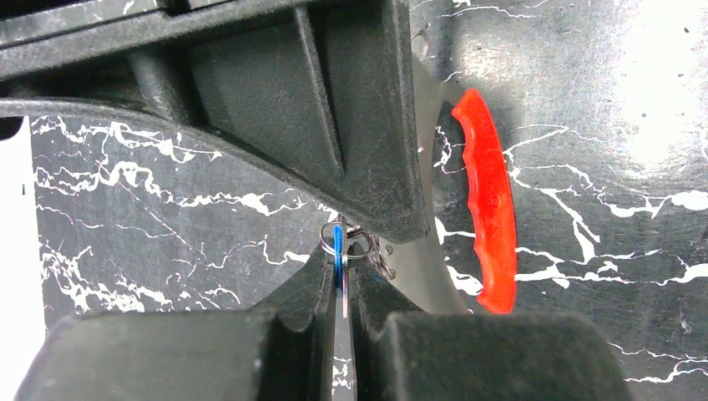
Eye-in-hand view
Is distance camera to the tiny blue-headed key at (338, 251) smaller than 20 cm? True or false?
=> True
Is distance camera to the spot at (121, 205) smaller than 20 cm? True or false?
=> False
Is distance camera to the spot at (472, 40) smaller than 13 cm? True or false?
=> False
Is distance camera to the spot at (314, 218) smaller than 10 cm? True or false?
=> False
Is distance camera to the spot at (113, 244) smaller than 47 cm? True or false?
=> True
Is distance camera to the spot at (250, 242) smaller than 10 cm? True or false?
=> False
